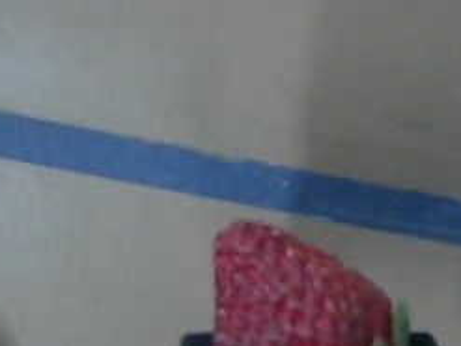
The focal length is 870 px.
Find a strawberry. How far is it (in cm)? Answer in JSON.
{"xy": [310, 343], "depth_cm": 13.0}
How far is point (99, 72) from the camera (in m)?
0.169
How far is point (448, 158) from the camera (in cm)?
17.0
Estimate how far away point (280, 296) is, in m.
0.135
